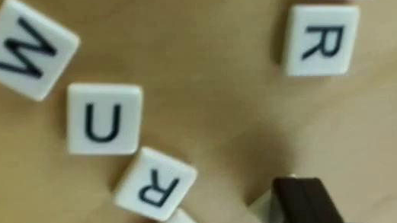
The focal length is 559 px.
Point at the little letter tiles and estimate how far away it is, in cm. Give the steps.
Location: (104, 121)
Edge pixels: (67, 119), (141, 119)
Span in pixels = 141 − 67 = 74 px
True span ≈ 1.8 cm
Distance from the camera = focal length × true span / span in pixels = 559 × 1.8 / 74 = 13.6 cm
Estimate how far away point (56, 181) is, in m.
0.151
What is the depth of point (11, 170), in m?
0.146
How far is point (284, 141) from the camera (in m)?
0.165
